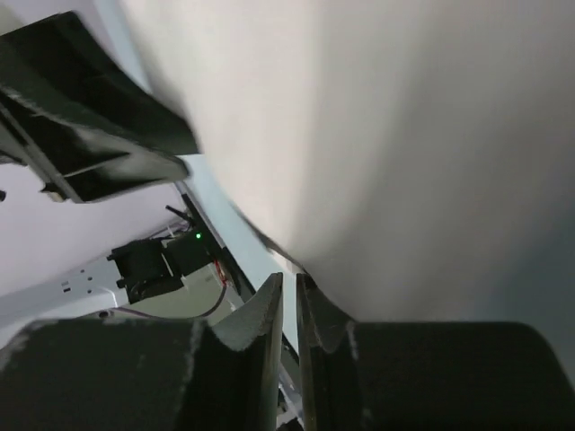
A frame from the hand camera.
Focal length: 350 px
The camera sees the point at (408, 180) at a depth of 0.08 m.
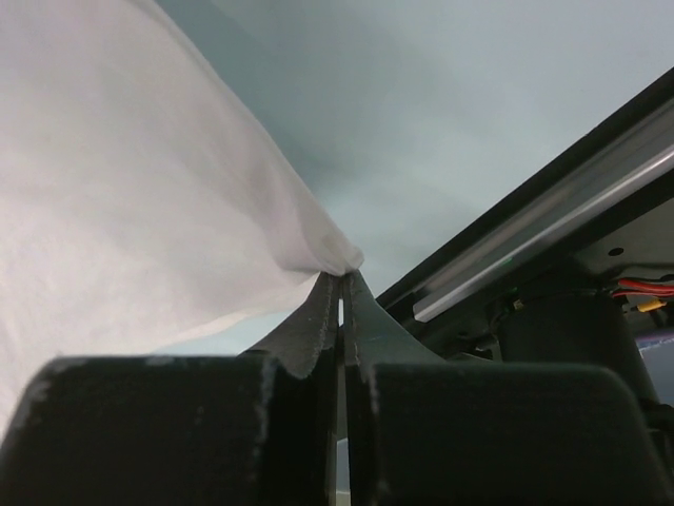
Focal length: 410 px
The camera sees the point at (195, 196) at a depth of 0.19 m.
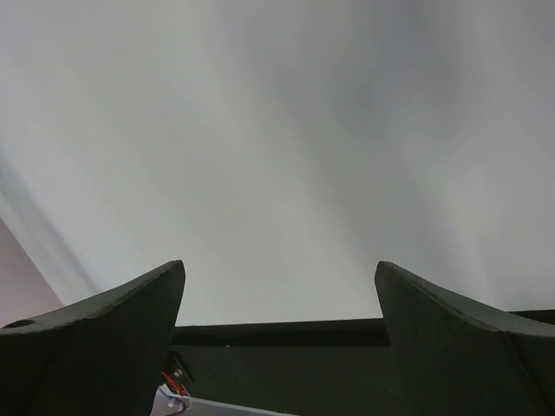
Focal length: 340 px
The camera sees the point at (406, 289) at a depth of 0.11 m.
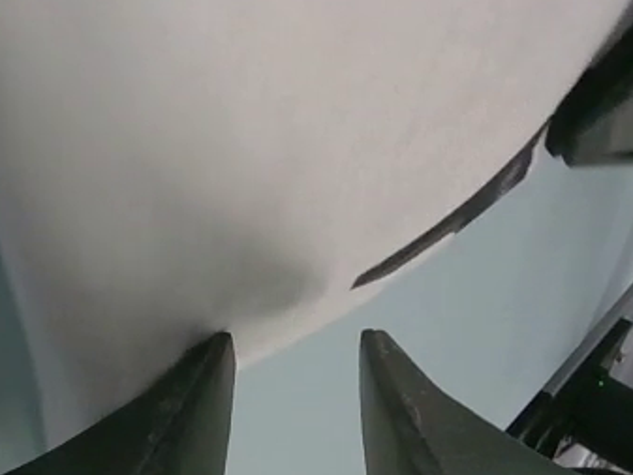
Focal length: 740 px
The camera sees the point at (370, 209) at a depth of 0.16 m.
